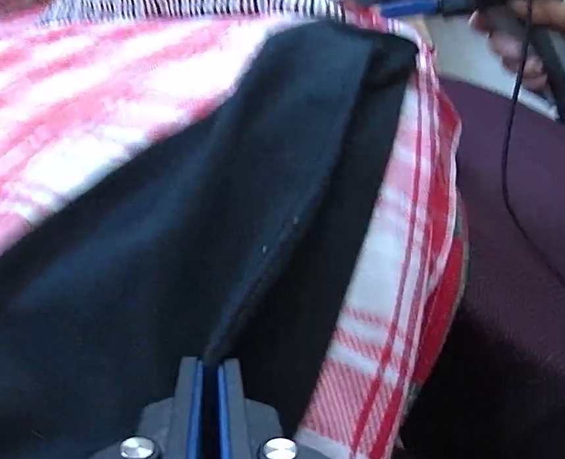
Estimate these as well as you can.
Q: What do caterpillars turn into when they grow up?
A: Caterpillars turn into butterflies or moths.
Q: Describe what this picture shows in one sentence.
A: A gripper with blue-edged jaws is at a piece of black clothing lying on a red and white checked cloth, with part of a hand at the top right.
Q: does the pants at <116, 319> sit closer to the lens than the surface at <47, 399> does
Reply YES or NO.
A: NO
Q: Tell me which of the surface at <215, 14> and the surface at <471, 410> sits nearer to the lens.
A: surface at <471, 410>
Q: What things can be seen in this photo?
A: A black garment, a red and white checked cloth, a black and white striped fabric, a dark purple surface, a cable, part of a hand and gripper jaws.
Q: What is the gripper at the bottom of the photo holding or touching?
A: The black fabric
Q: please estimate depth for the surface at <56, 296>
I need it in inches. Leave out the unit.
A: 5.9
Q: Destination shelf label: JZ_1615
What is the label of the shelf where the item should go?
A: The shelf label is JZ_1615.
